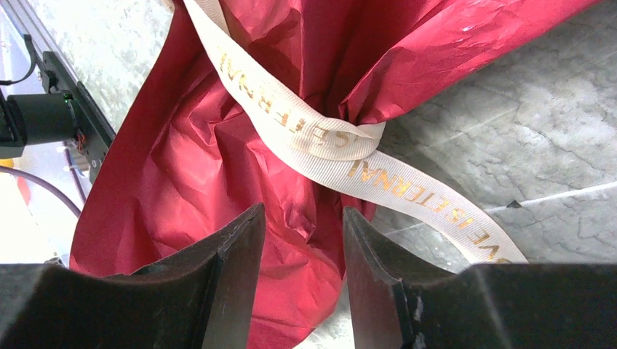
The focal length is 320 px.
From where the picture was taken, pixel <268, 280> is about 0.20 meters away.
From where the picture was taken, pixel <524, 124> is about 0.14 meters away.
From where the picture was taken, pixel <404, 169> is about 0.15 meters away.
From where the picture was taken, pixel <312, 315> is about 0.20 meters away.
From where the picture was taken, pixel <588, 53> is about 0.12 meters away.
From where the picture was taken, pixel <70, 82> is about 0.42 meters away.
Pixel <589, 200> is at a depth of 0.13 meters.
